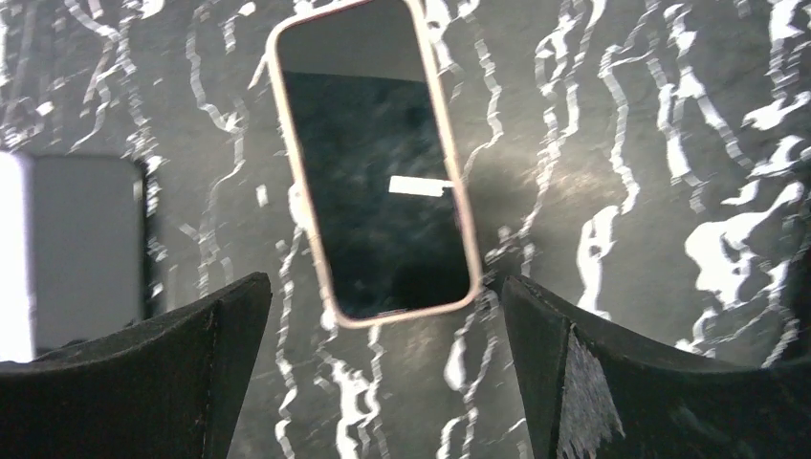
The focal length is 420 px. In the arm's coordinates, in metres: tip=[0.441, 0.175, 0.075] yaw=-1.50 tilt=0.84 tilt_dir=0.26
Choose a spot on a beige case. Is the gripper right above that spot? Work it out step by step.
Beige case: at (344, 320)
Where the gripper would land: (409, 265)
Error right in the picture ≈ -0.031 m
Error up in the picture ≈ -0.028 m
Picture right, in the arm's axes = (cos(yaw), sin(yaw)) = (cos(-1.50), sin(-1.50)) = (0.071, -0.997)
Picture up, in the arm's axes = (-sin(yaw), cos(yaw)) = (0.997, 0.071)
Move = error right · picture right + error up · picture up = -0.031 · (0.071, -0.997) + (-0.028) · (0.997, 0.071) = (-0.030, 0.029) m
Goal = tip + move = (0.441, 0.175) + (-0.030, 0.029) = (0.411, 0.204) m
Distance to move = √((-0.030)² + 0.029²) = 0.042 m
Lined up (within 0.02 m)? 0.042 ≥ 0.02, so no
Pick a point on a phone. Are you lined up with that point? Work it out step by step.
Phone: at (356, 83)
Where the gripper would land: (409, 265)
Error right in the picture ≈ -0.024 m
Error up in the picture ≈ 0.086 m
Picture right, in the arm's axes = (cos(yaw), sin(yaw)) = (cos(-1.50), sin(-1.50)) = (0.071, -0.997)
Picture up, in the arm's axes = (-sin(yaw), cos(yaw)) = (0.997, 0.071)
Move = error right · picture right + error up · picture up = -0.024 · (0.071, -0.997) + 0.086 · (0.997, 0.071) = (0.084, 0.030) m
Goal = tip + move = (0.441, 0.175) + (0.084, 0.030) = (0.525, 0.205) m
Distance to move = √(0.084² + 0.030²) = 0.089 m
Lined up (within 0.02 m)? 0.089 ≥ 0.02, so no
